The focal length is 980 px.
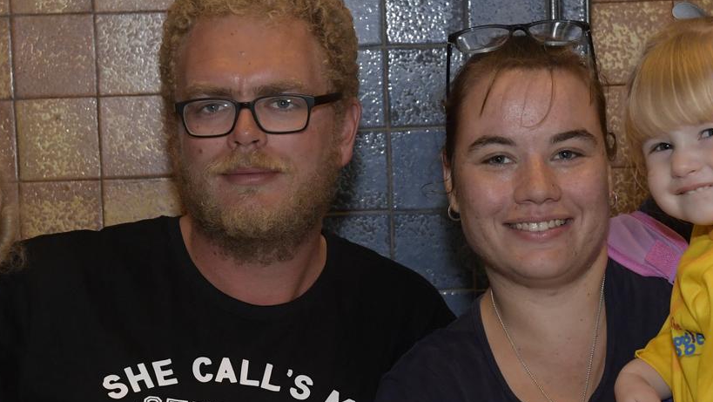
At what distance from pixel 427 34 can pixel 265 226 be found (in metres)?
0.95

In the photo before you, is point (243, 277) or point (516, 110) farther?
point (243, 277)

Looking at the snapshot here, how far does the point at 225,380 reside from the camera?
1.91 m

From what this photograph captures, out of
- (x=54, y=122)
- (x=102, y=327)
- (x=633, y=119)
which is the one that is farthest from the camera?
(x=54, y=122)

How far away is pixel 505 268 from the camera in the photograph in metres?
1.74

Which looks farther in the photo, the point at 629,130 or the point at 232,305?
the point at 232,305

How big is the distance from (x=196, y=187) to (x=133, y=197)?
2.41 ft

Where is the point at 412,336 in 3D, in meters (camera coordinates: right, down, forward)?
(0.12, 0.29, 2.09)

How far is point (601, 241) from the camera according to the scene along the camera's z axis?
1771mm

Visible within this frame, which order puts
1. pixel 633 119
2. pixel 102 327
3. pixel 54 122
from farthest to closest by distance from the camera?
pixel 54 122 → pixel 102 327 → pixel 633 119

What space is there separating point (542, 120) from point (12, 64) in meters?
1.59

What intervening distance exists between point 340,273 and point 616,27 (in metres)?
1.12

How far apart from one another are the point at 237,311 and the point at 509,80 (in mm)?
712

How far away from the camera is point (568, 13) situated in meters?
2.67

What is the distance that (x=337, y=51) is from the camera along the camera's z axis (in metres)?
2.17

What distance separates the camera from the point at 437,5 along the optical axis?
8.83 ft

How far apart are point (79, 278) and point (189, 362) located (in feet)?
0.99

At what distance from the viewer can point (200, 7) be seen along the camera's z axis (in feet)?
6.91

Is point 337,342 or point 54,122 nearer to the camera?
point 337,342

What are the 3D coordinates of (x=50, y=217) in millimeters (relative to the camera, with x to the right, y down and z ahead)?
(-843, 46, 2693)

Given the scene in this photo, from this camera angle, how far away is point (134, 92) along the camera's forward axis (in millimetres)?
2694

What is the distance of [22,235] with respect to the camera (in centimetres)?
269

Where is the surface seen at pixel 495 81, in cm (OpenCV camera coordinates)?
(25, -21, 178)
